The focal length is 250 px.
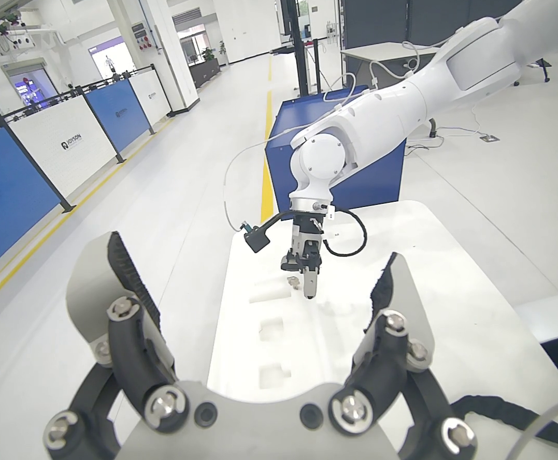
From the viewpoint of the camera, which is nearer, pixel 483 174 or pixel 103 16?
pixel 483 174

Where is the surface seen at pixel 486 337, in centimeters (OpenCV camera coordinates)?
(36.9, 19.1, 43.7)

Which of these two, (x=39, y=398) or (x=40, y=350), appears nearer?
(x=39, y=398)

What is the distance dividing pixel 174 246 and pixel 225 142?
2110 mm

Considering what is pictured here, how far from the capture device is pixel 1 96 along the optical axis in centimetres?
410.5

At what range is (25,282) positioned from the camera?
183.7 cm

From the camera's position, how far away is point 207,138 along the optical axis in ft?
12.52

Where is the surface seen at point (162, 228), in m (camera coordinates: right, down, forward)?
(-1.011, -0.015, 2.084)

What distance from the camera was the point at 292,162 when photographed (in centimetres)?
47.9

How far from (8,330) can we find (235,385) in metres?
2.11

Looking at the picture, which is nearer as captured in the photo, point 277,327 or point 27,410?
point 277,327

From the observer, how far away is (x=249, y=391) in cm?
40.3

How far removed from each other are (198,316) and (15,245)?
2421 mm

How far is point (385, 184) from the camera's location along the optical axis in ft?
2.68

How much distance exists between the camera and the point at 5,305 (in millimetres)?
1653

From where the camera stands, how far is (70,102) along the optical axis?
119.45 inches

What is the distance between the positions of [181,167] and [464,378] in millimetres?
3287
